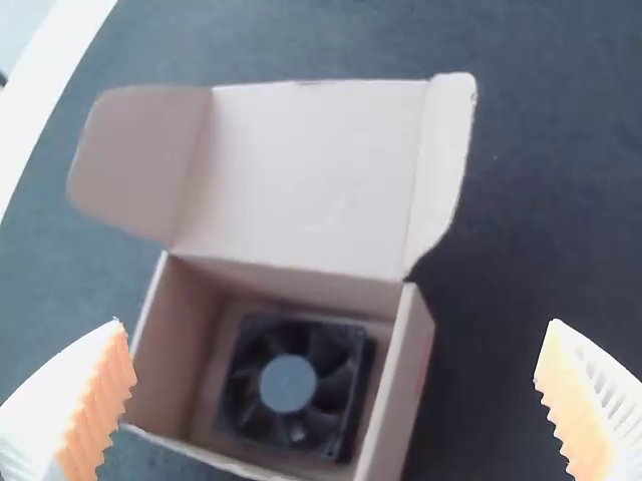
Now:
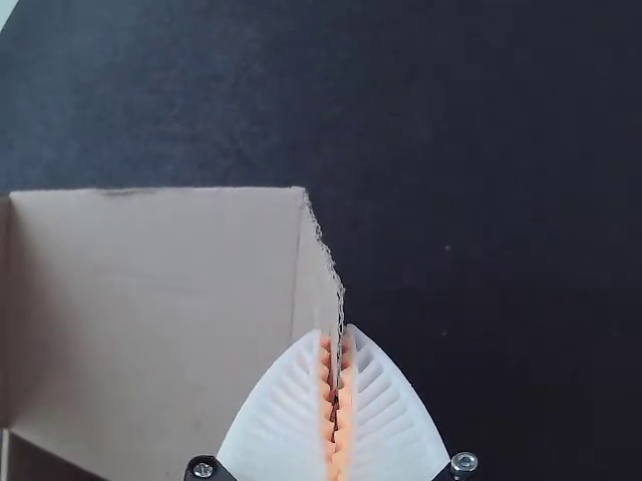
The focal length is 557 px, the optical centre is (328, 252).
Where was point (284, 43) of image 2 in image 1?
[381, 31]
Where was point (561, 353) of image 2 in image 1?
[570, 225]
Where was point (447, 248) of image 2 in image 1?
[495, 159]
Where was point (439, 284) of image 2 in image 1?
[489, 180]
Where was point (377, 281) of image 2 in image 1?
hidden
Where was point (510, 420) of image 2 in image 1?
[537, 266]
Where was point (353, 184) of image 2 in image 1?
hidden
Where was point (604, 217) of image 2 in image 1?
[598, 148]
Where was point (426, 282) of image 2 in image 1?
[481, 178]
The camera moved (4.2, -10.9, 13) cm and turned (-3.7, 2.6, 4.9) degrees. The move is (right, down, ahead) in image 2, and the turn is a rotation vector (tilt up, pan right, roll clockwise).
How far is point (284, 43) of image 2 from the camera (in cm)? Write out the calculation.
Match in image 1: (381, 31)
Lens distortion: too large to triangulate
Depth by eye ≈ 37.9 cm
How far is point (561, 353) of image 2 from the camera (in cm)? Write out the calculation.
Match in image 1: (570, 225)
Lens distortion: too large to triangulate
Depth by eye ≈ 25.0 cm
